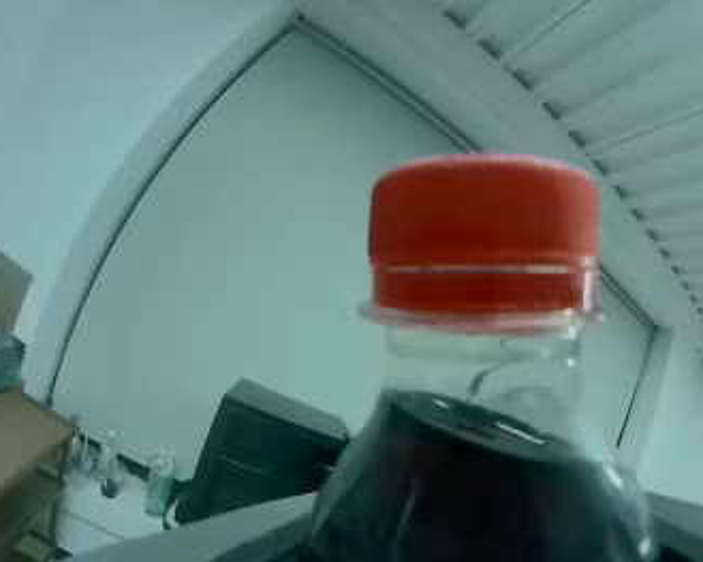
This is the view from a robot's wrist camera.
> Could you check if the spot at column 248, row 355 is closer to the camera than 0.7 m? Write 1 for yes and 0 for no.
0
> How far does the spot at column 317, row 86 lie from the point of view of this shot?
approximately 1.57 m
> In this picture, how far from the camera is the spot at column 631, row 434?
approximately 1.71 m
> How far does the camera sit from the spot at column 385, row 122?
approximately 1.63 m
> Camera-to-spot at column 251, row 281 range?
approximately 1.41 m
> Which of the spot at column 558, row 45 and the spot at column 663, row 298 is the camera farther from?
the spot at column 663, row 298
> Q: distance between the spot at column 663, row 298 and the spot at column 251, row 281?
approximately 2.77 m
